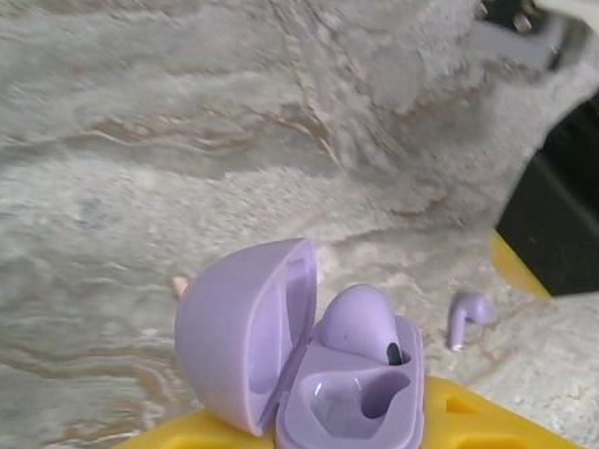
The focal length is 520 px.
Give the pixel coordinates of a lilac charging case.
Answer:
(345, 432)

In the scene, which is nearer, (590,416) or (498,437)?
(498,437)

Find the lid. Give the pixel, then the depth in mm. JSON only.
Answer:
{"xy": [239, 333], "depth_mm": 68}

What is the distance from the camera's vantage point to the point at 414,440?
2.67 inches

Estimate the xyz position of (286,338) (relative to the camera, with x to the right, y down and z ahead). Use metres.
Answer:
(-0.002, 0.018, 0.082)

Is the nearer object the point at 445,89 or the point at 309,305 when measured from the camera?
the point at 309,305

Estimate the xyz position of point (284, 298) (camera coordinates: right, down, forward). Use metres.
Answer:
(-0.002, 0.012, 0.083)

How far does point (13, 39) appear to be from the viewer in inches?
10.77

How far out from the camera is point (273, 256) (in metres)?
0.083

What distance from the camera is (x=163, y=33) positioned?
30.0 cm

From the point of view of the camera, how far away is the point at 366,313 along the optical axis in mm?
86

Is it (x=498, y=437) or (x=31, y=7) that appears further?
(x=31, y=7)

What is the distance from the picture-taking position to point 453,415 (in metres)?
0.076

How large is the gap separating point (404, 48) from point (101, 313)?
0.825 ft

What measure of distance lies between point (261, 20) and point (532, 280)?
0.228 metres

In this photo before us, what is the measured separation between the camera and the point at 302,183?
276mm

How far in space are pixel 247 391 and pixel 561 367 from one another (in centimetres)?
24.7

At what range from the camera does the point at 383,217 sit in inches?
10.98
